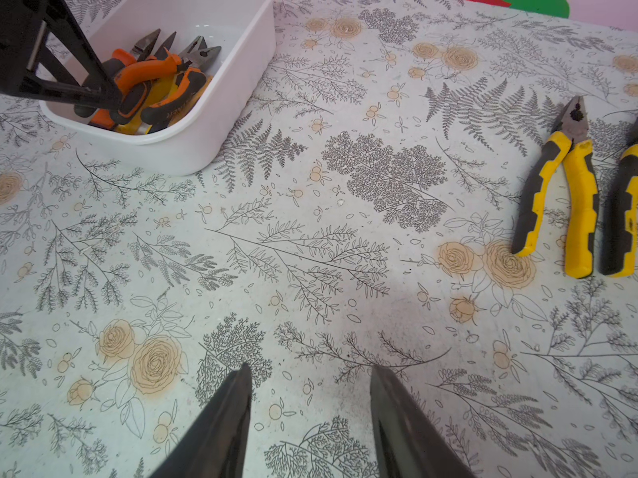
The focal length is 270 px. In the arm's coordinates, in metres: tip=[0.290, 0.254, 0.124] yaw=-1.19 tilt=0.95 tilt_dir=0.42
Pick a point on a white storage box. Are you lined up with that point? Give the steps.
White storage box: pixel (234, 24)
Going straight down, the gripper lands at: (316, 387)
Gap right in the picture ~ -0.099 m
Gap up in the picture ~ 0.375 m
Picture right, in the arm's axes = (cos(yaw), sin(yaw)) = (cos(-1.19), sin(-1.19)) = (0.372, -0.928)
Picture up, in the arm's axes = (-sin(yaw), cos(yaw)) = (0.928, 0.372)
Move = gap right * picture right + gap up * picture up = -0.099 * (0.372, -0.928) + 0.375 * (0.928, 0.372) = (0.311, 0.231) m
Target = tip + move = (0.290, 0.254) + (0.311, 0.231) = (0.601, 0.485) m
Distance to move = sqrt(0.311**2 + 0.231**2) = 0.387 m
Lined up (within 0.02 m)? 0.387 >= 0.02, so no
